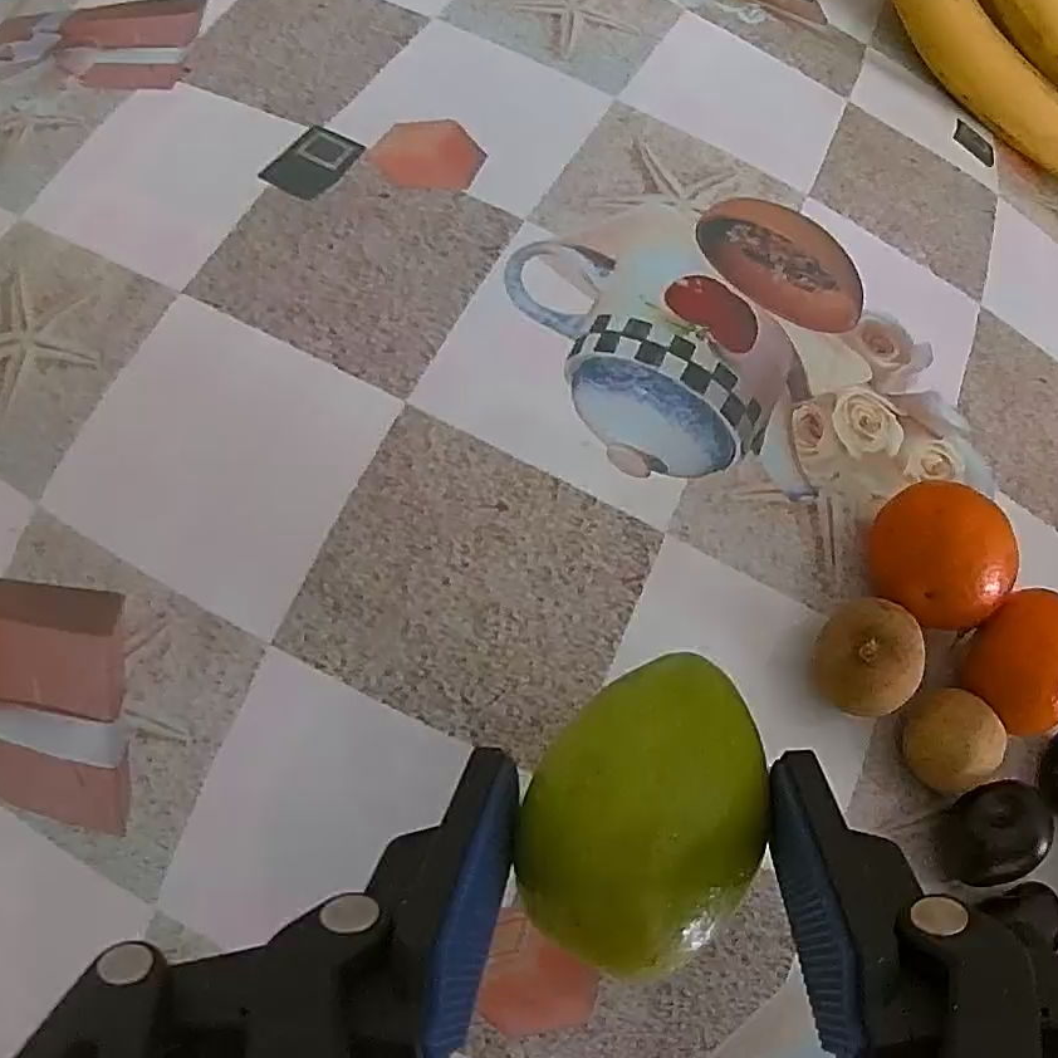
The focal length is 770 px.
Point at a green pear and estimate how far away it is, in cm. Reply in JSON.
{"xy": [643, 812], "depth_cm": 10.4}
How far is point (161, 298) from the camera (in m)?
0.152
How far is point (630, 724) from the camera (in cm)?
11.2
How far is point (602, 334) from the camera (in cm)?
18.2
